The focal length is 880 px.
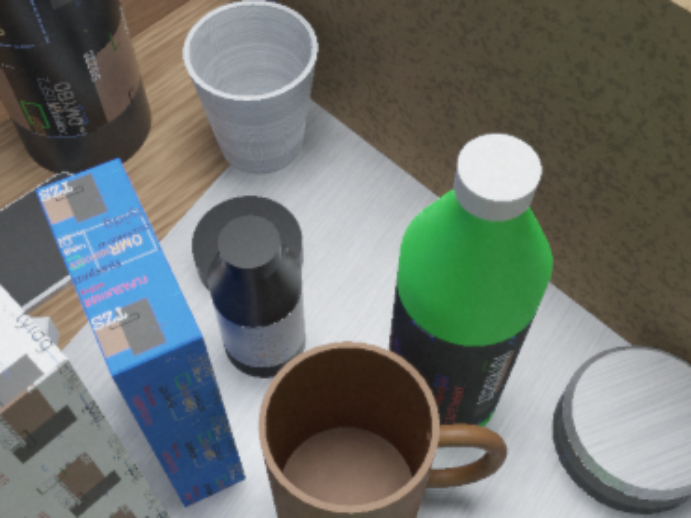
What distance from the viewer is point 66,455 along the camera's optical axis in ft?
1.05

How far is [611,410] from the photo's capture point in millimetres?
457

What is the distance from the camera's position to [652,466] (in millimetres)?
442

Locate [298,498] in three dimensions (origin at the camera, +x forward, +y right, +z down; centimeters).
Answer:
(36.0, -1.9, 9.9)

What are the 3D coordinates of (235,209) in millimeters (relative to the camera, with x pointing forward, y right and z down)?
(540, -67, -30)

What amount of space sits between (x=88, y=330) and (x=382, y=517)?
0.763 feet

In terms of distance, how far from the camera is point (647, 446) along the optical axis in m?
0.45

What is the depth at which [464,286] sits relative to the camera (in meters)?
0.35

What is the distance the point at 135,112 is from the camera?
0.56m

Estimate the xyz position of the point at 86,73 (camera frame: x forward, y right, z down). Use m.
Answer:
(0.507, -0.149, -0.106)

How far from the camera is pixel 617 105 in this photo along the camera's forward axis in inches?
15.91

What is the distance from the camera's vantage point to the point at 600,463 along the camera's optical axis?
0.44 m

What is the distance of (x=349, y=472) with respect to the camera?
1.543 ft
